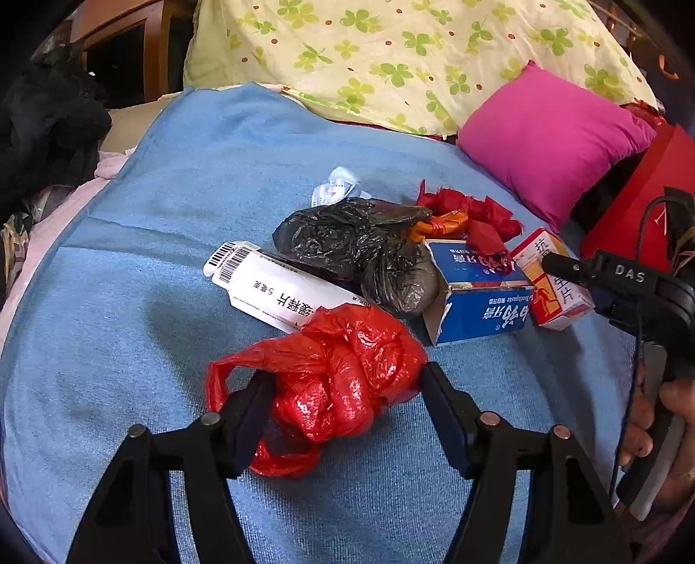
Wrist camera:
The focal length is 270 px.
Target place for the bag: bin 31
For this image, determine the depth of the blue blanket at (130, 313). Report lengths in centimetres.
I'd estimate 14.8 cm.
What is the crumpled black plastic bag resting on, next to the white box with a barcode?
A blue cloth
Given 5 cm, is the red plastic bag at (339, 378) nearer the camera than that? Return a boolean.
false
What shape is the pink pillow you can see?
Roughly square
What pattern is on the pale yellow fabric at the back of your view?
Green and yellow flowers or leaves
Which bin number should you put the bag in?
Bin 31
